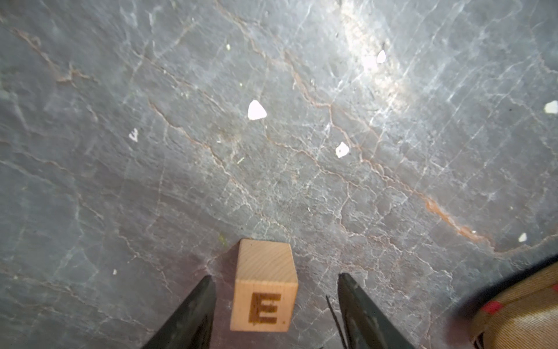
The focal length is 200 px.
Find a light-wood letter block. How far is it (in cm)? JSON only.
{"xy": [266, 281], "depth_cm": 9.3}
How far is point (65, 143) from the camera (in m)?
0.093
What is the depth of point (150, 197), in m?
0.104
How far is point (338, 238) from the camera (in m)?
0.121
